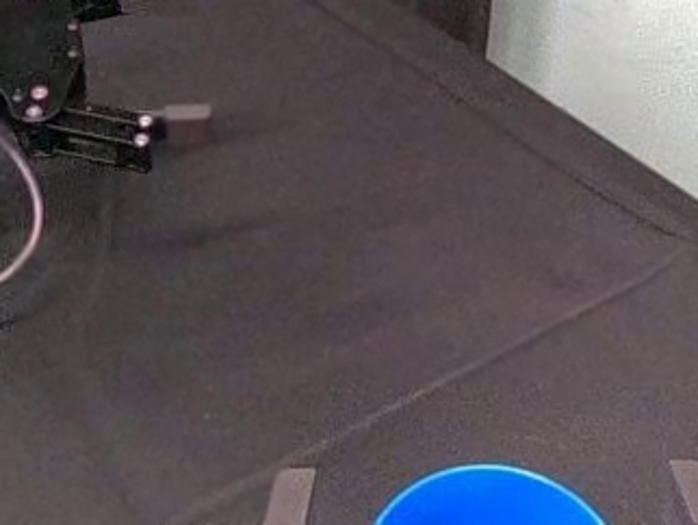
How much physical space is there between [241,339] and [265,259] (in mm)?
59

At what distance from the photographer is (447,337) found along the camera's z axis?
40.5cm

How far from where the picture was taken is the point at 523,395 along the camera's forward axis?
0.38 m

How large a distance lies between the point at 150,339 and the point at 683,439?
24.3 centimetres

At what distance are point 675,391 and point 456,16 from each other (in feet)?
1.93

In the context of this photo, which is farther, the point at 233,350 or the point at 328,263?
the point at 328,263

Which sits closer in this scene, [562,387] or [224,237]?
[562,387]

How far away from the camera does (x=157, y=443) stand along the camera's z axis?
0.36m

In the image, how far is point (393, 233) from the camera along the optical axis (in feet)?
1.53

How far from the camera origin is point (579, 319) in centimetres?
41.2

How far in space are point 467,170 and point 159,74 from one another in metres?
0.23

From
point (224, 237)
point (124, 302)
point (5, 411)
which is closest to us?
point (5, 411)

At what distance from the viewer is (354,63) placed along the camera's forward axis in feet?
2.02

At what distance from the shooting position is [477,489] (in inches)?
10.04

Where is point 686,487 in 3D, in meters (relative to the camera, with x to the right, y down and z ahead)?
(0.066, 0.044, 0.164)

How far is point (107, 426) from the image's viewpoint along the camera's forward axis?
369 millimetres

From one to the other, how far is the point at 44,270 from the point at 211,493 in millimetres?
166

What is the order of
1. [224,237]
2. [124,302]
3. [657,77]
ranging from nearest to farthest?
[124,302], [224,237], [657,77]

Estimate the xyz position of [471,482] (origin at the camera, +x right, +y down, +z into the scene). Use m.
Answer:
(0.037, 0.065, 0.254)

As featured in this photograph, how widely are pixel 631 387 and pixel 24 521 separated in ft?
0.83

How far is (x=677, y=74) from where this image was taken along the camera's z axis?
0.81 metres

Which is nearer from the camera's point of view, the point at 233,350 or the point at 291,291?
the point at 233,350

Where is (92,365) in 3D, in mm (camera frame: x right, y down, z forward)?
(-113, 45, 395)
